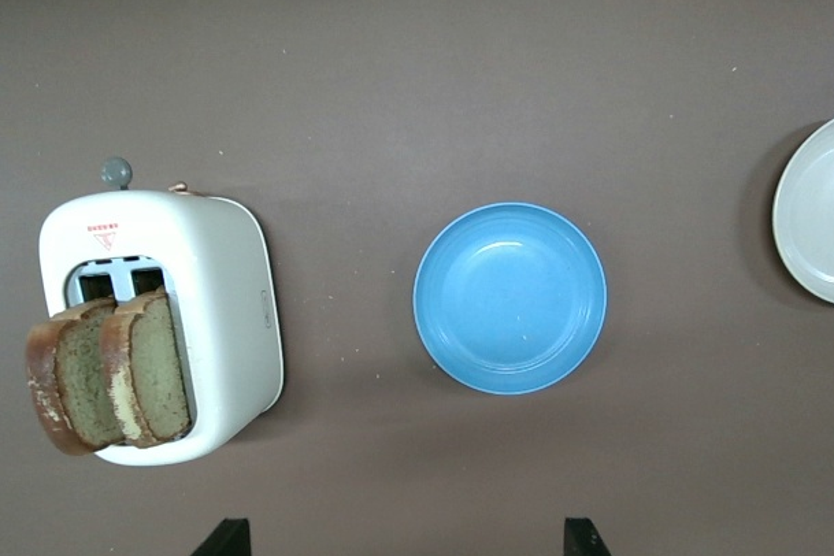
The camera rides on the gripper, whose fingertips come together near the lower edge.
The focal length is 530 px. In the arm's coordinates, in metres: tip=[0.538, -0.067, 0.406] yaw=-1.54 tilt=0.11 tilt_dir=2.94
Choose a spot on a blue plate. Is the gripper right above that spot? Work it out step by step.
Blue plate: at (510, 285)
Where the gripper would land: (442, 315)
Offset right in the image ≈ 0.072 m
Offset up in the image ≈ 0.030 m
Image right, in the arm's axes = (cos(yaw), sin(yaw)) = (cos(-1.54), sin(-1.54)) = (0.031, -1.000)
Image up, in the arm's axes = (-sin(yaw), cos(yaw)) = (1.000, 0.031)
Move = offset right × image right + offset up × image up = 0.072 × (0.031, -1.000) + 0.030 × (1.000, 0.031) = (0.032, -0.071) m
New position = tip + move = (0.538, -0.067) + (0.032, -0.071) = (0.570, -0.138) m
Length of the move = √(0.032² + (-0.071)²) = 0.078 m
Lined up (within 0.02 m)? 0.078 ≥ 0.02, so no
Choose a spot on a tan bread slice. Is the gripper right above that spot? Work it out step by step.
Tan bread slice: at (65, 367)
Where the gripper would land: (442, 315)
Offset right in the image ≈ -0.249 m
Offset up in the image ≈ 0.005 m, ignoring height (the point only appears below the landing spot because of the viewpoint)
Image right, in the arm's axes = (cos(yaw), sin(yaw)) = (cos(-1.54), sin(-1.54)) = (0.031, -1.000)
Image up, in the arm's axes = (-sin(yaw), cos(yaw)) = (1.000, 0.031)
Move = offset right × image right + offset up × image up = -0.249 × (0.031, -1.000) + 0.005 × (1.000, 0.031) = (-0.003, 0.249) m
New position = tip + move = (0.538, -0.067) + (-0.003, 0.249) = (0.535, 0.182) m
Length of the move = √((-0.003)² + 0.249²) = 0.249 m
Lined up (within 0.02 m)? 0.249 ≥ 0.02, so no
